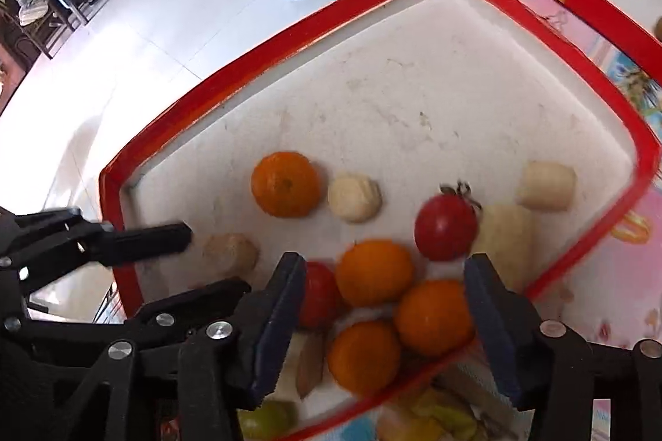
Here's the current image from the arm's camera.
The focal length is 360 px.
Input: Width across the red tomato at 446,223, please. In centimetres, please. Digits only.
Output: 2.8
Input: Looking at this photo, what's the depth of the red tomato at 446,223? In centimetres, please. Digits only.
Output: 15.7
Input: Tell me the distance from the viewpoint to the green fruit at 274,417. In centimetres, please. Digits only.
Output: 13.8
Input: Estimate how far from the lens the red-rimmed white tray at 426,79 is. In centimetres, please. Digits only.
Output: 21.9
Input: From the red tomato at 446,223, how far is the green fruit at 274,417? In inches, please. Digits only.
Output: 5.0
